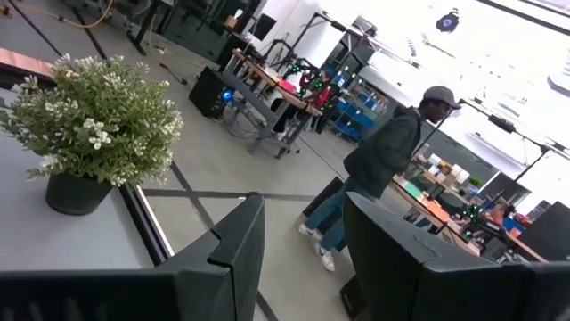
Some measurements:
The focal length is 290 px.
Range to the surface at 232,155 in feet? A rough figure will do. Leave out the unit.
10
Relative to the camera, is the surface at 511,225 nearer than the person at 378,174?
No.
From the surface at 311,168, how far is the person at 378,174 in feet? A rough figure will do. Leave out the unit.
8
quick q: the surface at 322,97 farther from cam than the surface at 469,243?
Yes.
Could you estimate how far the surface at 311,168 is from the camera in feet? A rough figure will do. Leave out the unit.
14
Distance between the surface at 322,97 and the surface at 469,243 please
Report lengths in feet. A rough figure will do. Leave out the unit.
7
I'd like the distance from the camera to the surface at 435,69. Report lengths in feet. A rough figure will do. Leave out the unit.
14
